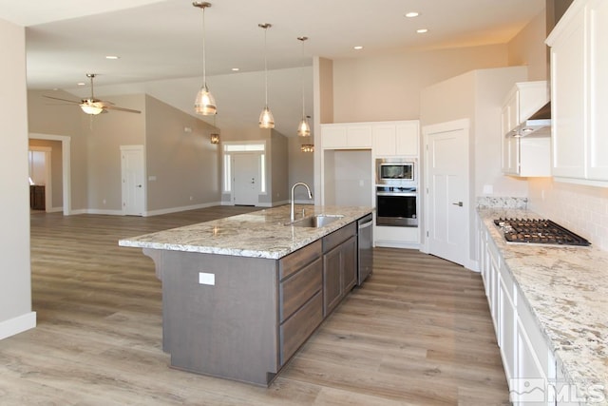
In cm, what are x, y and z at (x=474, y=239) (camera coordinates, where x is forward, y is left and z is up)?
(561, -237, -50)

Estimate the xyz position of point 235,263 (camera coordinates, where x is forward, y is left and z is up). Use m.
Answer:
(2.68, 0.46, -0.40)

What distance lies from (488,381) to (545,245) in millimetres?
983

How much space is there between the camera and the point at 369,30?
5.76 m

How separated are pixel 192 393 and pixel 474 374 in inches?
74.9

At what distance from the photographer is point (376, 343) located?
10.8 feet

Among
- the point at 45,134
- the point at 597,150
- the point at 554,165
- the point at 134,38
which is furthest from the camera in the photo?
the point at 45,134

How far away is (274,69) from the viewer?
871 cm

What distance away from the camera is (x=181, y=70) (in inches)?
335

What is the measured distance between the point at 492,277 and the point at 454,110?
3.42 m

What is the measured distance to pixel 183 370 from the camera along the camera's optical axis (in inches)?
113

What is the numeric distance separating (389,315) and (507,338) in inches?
63.3

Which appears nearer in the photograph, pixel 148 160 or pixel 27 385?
pixel 27 385

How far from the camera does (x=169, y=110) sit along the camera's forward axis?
12.9 m

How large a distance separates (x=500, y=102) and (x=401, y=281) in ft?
9.03

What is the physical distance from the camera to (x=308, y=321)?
3166 millimetres

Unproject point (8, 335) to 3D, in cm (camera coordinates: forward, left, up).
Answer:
(351, 258, -115)

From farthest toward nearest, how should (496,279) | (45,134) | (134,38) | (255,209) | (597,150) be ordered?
(255,209)
(45,134)
(134,38)
(496,279)
(597,150)

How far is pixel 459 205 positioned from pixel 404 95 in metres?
2.48

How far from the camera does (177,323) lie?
2.89 m

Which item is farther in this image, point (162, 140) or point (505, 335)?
point (162, 140)

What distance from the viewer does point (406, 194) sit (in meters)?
7.02

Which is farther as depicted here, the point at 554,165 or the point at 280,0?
the point at 280,0
